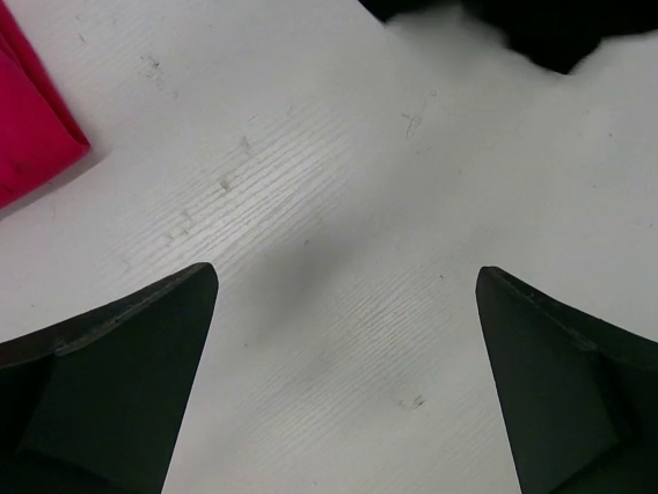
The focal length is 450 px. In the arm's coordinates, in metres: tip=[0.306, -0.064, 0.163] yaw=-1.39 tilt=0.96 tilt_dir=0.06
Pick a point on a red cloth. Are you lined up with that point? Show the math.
Red cloth: pixel (41, 139)
Spot straight below the gripper: (318, 263)
Offset right in the picture ≈ -0.150 m
Offset up in the picture ≈ 0.067 m
Picture right, in the arm's axes = (cos(yaw), sin(yaw)) = (cos(-1.39), sin(-1.39)) = (0.180, -0.984)
Picture up, in the arm's axes = (-sin(yaw), cos(yaw)) = (0.984, 0.180)
Move = offset right × picture right + offset up × picture up = -0.150 × (0.180, -0.984) + 0.067 × (0.984, 0.180) = (0.039, 0.160) m
Target = tip + move = (0.306, -0.064) + (0.039, 0.160) = (0.345, 0.096) m
Length of the move = √(0.039² + 0.160²) = 0.165 m
Lined up (within 0.02 m)? 0.165 ≥ 0.02, so no
